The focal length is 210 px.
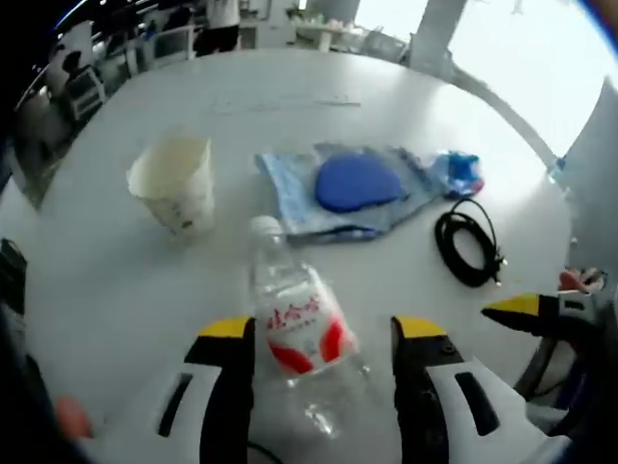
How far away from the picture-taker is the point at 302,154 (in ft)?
0.783

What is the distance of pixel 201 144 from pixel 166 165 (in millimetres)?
40

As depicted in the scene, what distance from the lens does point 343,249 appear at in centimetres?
20.1

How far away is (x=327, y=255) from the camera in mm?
196

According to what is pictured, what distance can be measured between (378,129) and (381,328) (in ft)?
1.046

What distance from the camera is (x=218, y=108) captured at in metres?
0.312

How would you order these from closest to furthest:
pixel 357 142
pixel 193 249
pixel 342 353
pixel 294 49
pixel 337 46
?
pixel 342 353 → pixel 193 249 → pixel 357 142 → pixel 294 49 → pixel 337 46

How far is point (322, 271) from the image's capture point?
18.7 centimetres

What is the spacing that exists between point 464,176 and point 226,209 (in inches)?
14.29

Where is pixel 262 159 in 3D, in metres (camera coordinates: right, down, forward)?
(-0.049, -0.075, 0.211)

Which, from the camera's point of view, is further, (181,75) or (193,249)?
(181,75)

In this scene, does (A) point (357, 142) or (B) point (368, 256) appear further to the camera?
(A) point (357, 142)

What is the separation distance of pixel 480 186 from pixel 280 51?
32.59 inches

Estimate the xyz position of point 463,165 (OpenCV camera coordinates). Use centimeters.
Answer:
(26.2, -11.3, 28.0)

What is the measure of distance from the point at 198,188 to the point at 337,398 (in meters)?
0.193

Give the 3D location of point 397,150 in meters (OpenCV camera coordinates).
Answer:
(0.127, -0.118, 0.275)

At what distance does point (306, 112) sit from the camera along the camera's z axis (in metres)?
0.328

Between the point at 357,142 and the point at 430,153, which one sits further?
the point at 430,153

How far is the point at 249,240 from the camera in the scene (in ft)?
0.634

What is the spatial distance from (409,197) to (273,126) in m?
0.220

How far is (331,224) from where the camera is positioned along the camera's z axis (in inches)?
7.78

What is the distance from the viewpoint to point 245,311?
0.160 meters

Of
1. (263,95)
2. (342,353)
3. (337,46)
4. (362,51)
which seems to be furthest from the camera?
(337,46)
